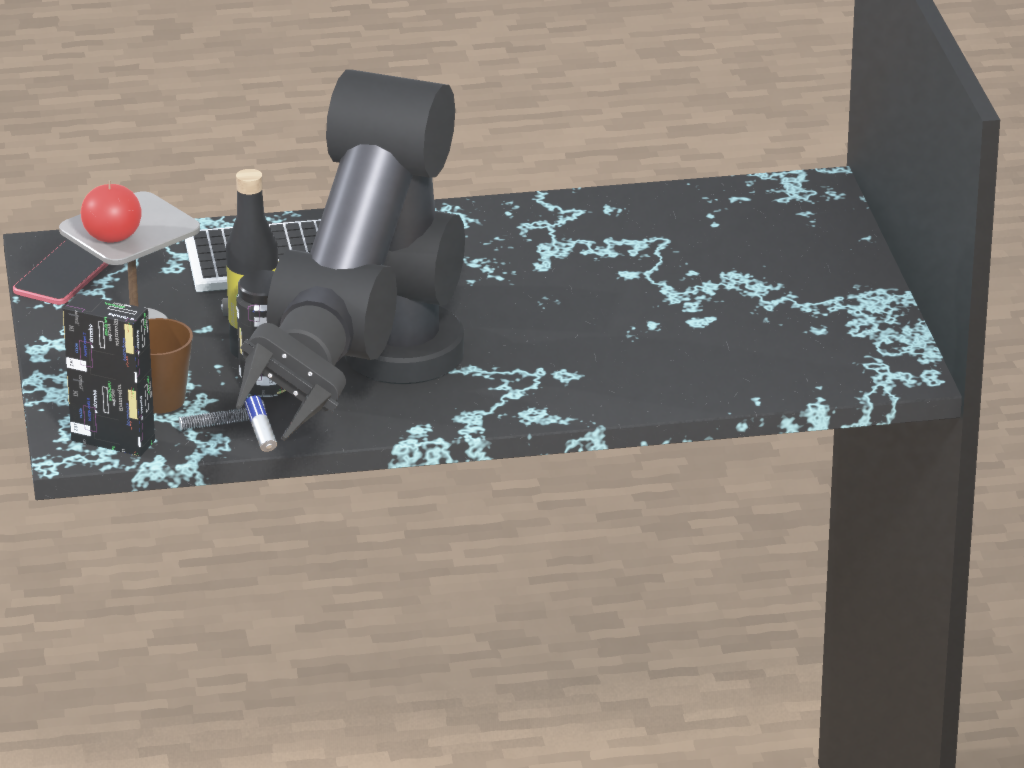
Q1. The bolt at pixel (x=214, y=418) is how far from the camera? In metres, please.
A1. About 4.73 meters

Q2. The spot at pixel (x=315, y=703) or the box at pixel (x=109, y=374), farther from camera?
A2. The spot at pixel (x=315, y=703)

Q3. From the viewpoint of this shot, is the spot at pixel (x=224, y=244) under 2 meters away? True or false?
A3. False

